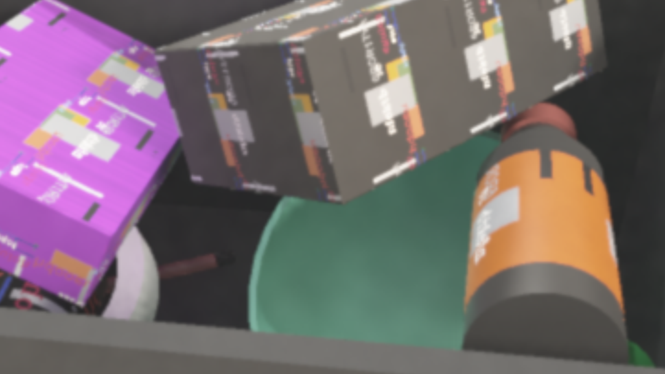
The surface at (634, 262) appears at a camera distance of 0.517 metres.
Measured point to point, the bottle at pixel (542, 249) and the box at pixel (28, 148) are 0.206 metres apart.
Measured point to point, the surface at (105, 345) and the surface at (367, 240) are 0.215 metres apart.
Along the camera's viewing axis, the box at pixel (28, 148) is 0.368 metres out.
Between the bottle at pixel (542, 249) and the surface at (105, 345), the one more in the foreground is the surface at (105, 345).
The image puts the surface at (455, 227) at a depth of 0.429 metres.
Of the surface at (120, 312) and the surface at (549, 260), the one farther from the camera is the surface at (120, 312).
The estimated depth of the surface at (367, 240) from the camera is 0.435 metres.
